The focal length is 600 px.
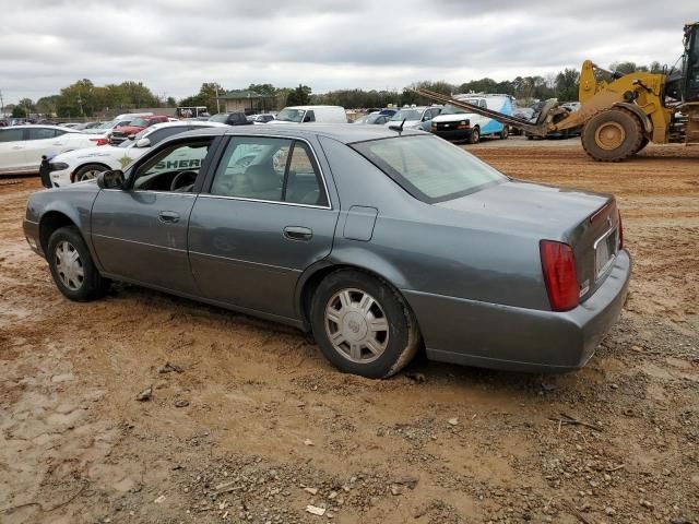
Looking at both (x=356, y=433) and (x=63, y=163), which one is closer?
(x=356, y=433)

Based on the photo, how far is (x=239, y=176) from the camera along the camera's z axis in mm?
4273

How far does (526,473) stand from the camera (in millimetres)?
2854

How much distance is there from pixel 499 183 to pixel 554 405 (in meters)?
1.61

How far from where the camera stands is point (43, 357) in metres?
4.34

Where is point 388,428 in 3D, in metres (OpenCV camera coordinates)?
(0.21, 0.90, 3.26)

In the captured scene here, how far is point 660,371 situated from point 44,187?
518 inches

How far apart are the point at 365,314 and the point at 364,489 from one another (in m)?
1.11

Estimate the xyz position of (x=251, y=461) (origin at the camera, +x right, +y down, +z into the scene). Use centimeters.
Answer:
(-49, 100, 302)

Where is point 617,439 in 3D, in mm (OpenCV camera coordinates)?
(1380, 913, 3105)

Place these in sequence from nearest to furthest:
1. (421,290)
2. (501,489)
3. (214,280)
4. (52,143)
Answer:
(501,489), (421,290), (214,280), (52,143)

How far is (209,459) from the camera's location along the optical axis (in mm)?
3045

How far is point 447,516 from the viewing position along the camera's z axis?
2.59 meters

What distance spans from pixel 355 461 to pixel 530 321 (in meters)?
1.12

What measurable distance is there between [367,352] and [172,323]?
1.93 meters

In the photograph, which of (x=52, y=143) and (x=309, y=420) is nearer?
(x=309, y=420)

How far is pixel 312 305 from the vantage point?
383cm

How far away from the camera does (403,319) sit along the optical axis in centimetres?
347

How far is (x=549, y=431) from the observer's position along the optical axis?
3.19 meters

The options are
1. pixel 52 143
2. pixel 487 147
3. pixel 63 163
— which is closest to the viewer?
pixel 63 163

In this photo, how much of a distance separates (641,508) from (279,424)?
182 cm

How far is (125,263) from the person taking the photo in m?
4.89

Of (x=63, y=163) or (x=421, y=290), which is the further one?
(x=63, y=163)
